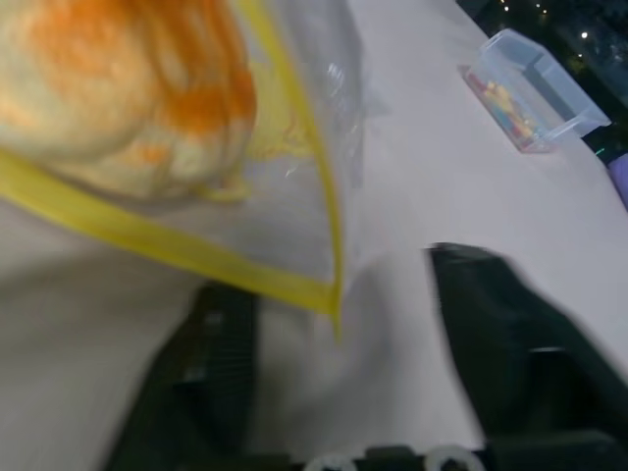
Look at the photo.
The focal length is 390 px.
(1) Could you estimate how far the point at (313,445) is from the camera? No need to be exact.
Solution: about 9cm
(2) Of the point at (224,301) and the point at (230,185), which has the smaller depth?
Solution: the point at (224,301)
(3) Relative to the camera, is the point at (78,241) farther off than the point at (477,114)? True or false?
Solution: false
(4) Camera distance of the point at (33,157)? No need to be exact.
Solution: about 7cm
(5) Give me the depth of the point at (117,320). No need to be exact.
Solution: about 8cm
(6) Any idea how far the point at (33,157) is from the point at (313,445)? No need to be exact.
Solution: about 9cm
